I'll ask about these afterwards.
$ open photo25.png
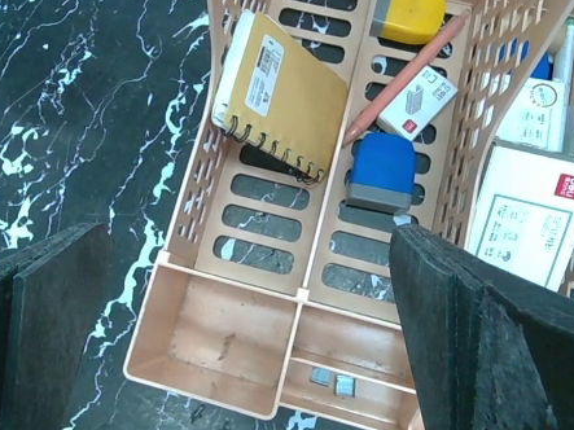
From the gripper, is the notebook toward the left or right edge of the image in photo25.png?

Right.

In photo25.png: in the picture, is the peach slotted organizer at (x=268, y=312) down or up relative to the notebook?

Down.

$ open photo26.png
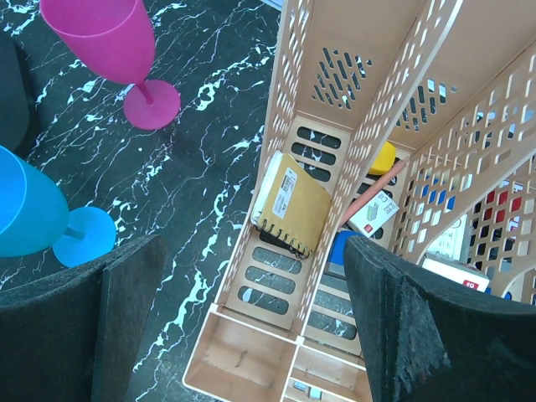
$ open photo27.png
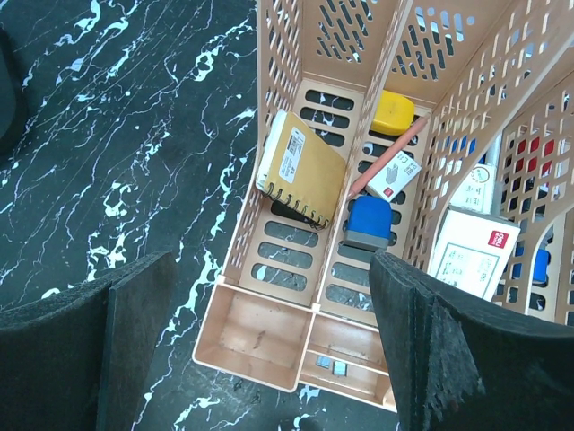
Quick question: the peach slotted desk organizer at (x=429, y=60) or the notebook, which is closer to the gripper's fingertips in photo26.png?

The peach slotted desk organizer.

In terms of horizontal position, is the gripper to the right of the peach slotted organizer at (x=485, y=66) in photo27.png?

No.

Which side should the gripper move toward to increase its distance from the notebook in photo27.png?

Left.

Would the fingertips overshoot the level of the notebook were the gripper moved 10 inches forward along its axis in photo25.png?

Yes.

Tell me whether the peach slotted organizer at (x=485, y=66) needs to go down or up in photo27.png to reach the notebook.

Down.

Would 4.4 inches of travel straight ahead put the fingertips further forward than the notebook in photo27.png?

No.

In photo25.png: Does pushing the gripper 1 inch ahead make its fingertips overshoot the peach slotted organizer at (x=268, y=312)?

No.

